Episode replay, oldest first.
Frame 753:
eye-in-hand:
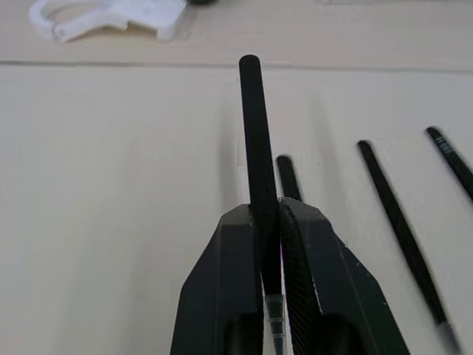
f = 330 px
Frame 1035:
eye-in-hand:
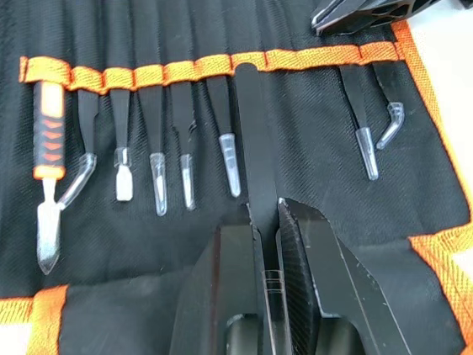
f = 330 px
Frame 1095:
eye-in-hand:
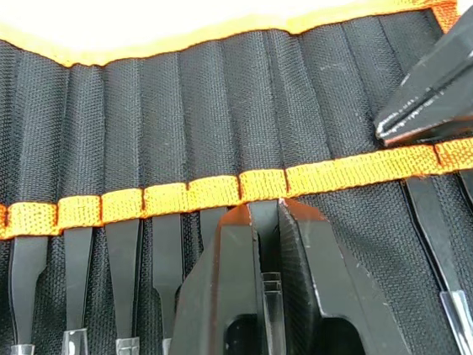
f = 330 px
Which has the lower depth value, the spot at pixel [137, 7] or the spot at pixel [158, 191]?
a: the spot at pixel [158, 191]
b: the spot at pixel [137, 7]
a

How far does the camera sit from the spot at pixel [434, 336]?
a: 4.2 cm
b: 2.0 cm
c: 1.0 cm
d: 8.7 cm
d

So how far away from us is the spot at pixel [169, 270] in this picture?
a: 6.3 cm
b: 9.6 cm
b

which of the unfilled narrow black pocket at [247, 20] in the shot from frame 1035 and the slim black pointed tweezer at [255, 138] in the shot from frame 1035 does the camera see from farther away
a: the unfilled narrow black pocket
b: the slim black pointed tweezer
a

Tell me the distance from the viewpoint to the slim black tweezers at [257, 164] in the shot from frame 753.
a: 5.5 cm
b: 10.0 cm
b

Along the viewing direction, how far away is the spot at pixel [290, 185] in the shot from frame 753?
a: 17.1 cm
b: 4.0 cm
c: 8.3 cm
a

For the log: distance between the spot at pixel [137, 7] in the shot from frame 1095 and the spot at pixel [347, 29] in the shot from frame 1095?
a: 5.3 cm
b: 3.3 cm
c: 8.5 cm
c

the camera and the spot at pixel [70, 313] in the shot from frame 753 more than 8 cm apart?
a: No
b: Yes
b

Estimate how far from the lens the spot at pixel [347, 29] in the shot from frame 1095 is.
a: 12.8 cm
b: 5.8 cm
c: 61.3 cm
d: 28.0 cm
a

